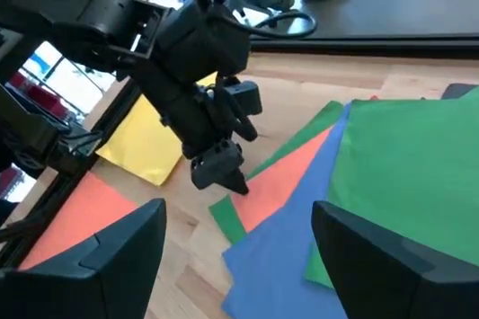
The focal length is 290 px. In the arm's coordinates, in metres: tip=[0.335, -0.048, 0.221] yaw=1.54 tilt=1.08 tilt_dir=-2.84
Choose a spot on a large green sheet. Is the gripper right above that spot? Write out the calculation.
Large green sheet: at (430, 171)
Going straight down, the gripper lands at: (351, 303)
Gap right in the image ≈ 0.105 m
Gap up in the image ≈ 0.111 m
Image right, in the arm's axes = (cos(yaw), sin(yaw)) = (cos(1.54), sin(1.54)) = (0.031, 1.000)
Image up, in the arm's axes = (-sin(yaw), cos(yaw)) = (-1.000, 0.031)
Move = gap right · image right + gap up · image up = 0.105 · (0.031, 1.000) + 0.111 · (-1.000, 0.031) = (-0.108, 0.108) m
Target = tip + move = (0.335, -0.048) + (-0.108, 0.108) = (0.227, 0.060) m
Distance to move = √((-0.108)² + 0.108²) = 0.153 m
Lined up (within 0.02 m)? 0.153 ≥ 0.02, so no
